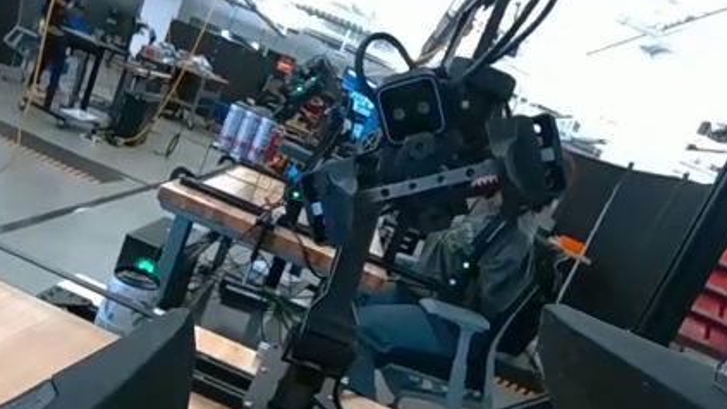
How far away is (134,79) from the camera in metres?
5.27

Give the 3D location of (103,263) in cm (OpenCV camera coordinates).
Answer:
(-144.5, 32.8, 297.0)

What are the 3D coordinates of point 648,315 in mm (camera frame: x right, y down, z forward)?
(340, 134, 688)

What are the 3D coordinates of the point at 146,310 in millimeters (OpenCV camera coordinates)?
(-234, 114, 578)

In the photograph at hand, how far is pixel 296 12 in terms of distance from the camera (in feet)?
16.91

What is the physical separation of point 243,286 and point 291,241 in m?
1.06

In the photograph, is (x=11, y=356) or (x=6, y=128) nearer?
(x=11, y=356)

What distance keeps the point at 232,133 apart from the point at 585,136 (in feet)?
11.88

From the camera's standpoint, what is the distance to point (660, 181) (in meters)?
3.69

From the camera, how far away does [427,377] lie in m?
2.16

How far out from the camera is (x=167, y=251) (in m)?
1.85

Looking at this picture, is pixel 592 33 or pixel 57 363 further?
pixel 592 33

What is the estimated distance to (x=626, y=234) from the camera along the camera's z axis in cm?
372.8

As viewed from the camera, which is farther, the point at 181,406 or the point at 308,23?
the point at 308,23

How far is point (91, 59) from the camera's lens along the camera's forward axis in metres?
5.26

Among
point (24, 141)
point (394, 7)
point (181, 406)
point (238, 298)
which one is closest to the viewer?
point (181, 406)

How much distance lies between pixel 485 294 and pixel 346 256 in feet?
4.86

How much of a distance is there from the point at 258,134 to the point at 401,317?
869mm

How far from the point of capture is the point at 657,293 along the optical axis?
68.8cm

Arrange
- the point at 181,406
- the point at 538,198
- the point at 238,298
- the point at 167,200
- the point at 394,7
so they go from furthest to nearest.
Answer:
the point at 394,7, the point at 238,298, the point at 167,200, the point at 538,198, the point at 181,406

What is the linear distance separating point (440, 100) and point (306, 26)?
5010 millimetres

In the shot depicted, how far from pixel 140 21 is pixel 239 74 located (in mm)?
1049

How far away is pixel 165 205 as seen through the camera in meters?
1.75
